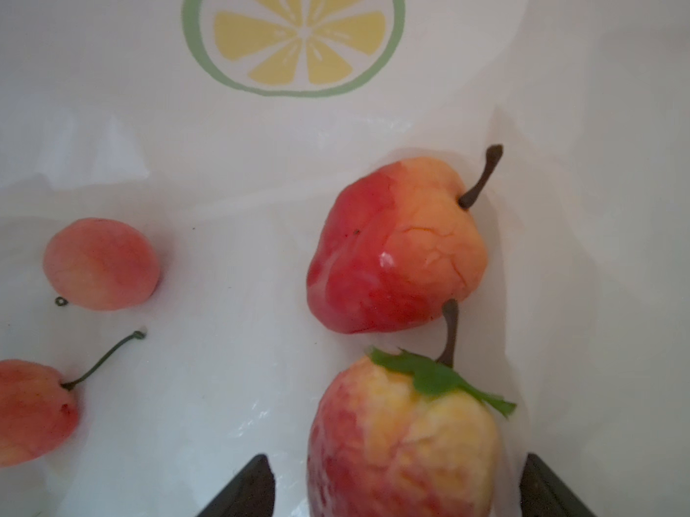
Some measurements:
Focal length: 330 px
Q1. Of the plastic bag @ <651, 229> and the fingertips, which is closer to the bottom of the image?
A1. the fingertips

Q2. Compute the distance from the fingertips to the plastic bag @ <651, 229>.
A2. 12.7 centimeters

